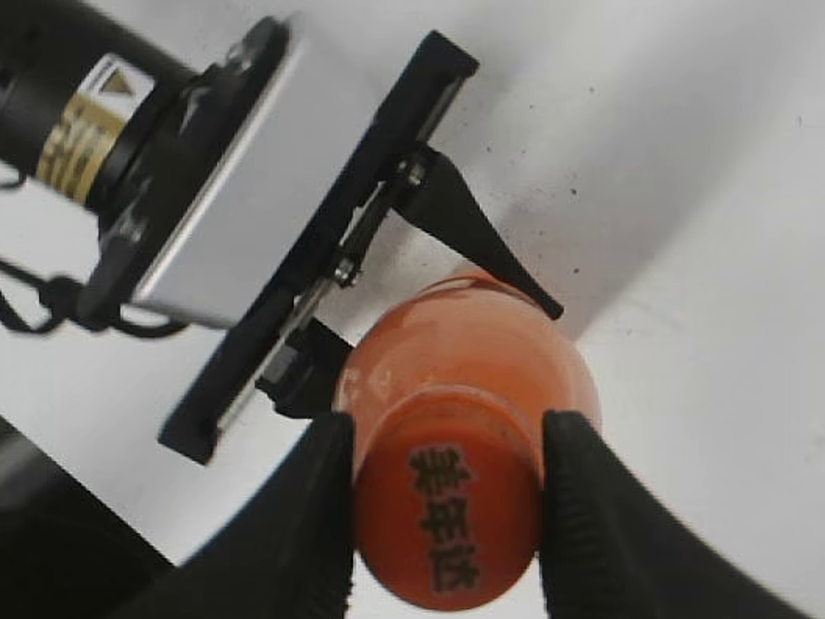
Q: From fingertips to the orange cap at pixel (442, 505), what's the distance? Reply in plain English.
A: Estimated at 0.4 inches.
